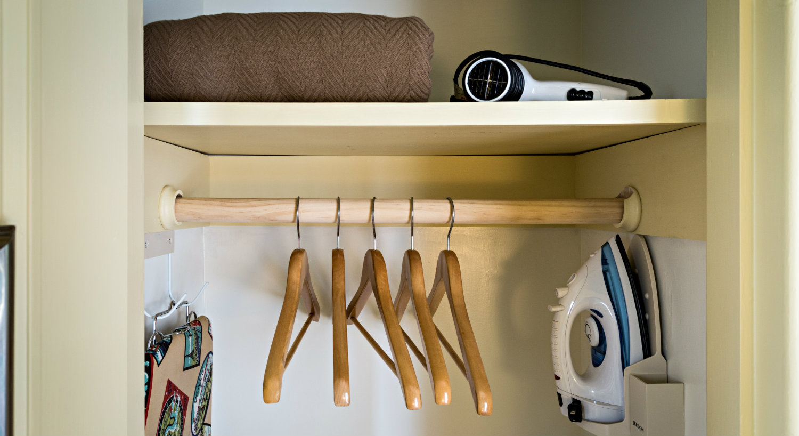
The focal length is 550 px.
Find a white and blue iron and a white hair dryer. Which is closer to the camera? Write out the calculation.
White and blue iron: at (602, 334), depth ≈ 86.2 cm
White hair dryer: at (527, 89), depth ≈ 75.3 cm
Compare the depths: 75.3 < 86.2
Closer: white hair dryer
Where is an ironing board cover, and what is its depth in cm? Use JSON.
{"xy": [180, 381], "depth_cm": 82.6}
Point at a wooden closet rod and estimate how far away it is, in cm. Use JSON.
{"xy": [400, 210], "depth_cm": 80.4}
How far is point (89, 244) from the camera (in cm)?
55.4
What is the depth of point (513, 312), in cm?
109.4
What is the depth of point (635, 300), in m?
0.824
